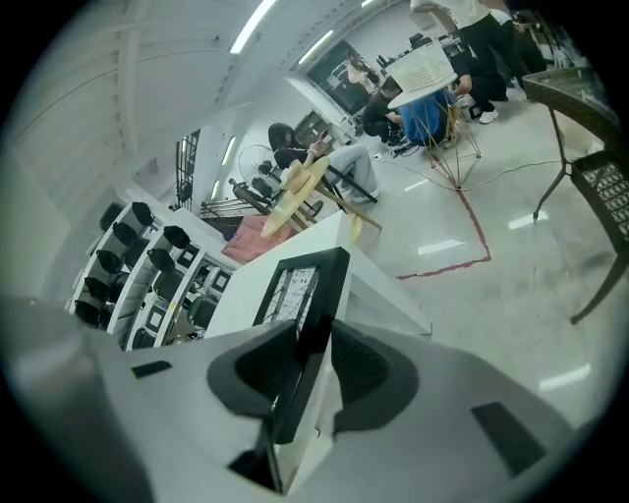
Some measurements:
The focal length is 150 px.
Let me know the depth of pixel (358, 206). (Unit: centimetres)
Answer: about 156.7 centimetres
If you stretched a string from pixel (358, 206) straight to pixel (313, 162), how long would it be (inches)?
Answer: about 27.1 inches
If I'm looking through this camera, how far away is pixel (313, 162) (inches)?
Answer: about 46.4 inches
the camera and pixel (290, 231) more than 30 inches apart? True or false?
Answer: true
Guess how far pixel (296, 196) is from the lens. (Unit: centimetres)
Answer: about 72.1 centimetres
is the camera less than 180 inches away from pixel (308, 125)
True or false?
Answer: true
